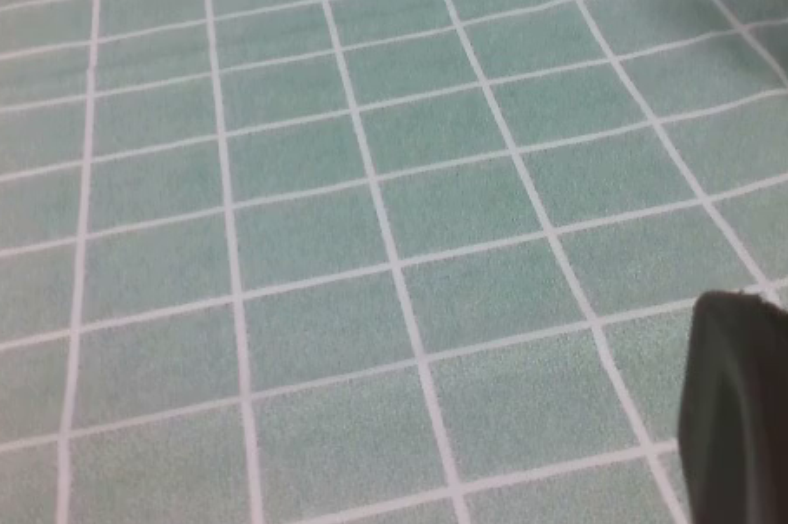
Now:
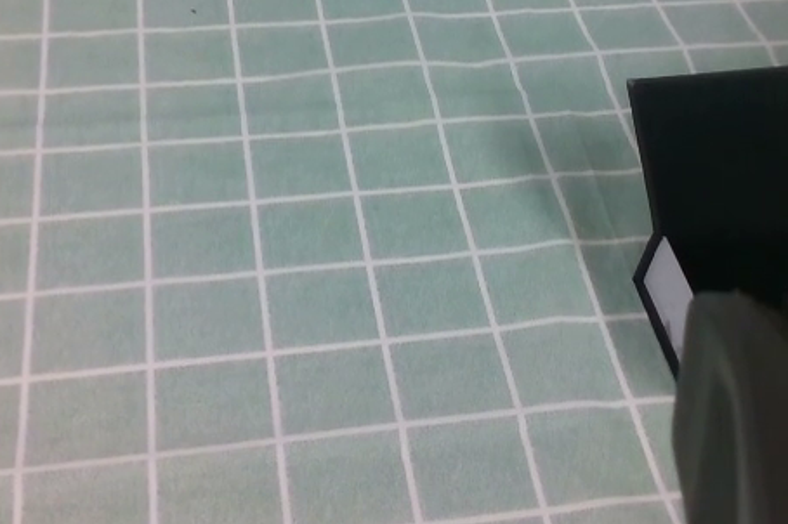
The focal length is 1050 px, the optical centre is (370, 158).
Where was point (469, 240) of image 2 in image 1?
[644, 109]
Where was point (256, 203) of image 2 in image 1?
[357, 111]
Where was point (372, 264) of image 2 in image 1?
[518, 152]
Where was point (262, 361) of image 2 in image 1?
[387, 274]
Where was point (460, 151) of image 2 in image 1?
[612, 23]
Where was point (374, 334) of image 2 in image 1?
[534, 226]
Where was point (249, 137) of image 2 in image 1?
[341, 49]
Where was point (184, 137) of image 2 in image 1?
[263, 59]
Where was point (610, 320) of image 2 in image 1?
out of view
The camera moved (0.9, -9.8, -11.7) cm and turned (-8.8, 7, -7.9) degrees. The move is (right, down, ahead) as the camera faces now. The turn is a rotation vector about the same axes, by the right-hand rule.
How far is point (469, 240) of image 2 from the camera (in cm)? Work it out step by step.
In image 1: (644, 109)
Lens distortion: small
With the camera's turn undone = (644, 109) rotated by (8.8, -7, 7.9) degrees = (529, -22)
Parallax in y = -22 - 240 = -262 px
Pixels from centre = -22 - 158 = -180 px
Depth = (focal length * move down - pixels from centre * move ahead) / parallax = (1050 * (-9.8) - (-180) * (-11.7)) / (-262) = (-10290 - 2106) / (-262) = -12396 / (-262) = 47.3 cm
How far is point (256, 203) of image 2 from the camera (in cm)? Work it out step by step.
In image 1: (357, 111)
Lens distortion: small
With the camera's turn undone = (357, 111) rotated by (8.8, -7, 7.9) degrees = (245, -64)
Parallax in y = -64 - 203 = -267 px
Pixels from centre = -64 - 158 = -222 px
Depth = (focal length * move down - pixels from centre * move ahead) / parallax = (1050 * (-9.8) - (-222) * (-11.7)) / (-267) = (-10290 - 2597.4) / (-267) = -12887.4 / (-267) = 48.3 cm
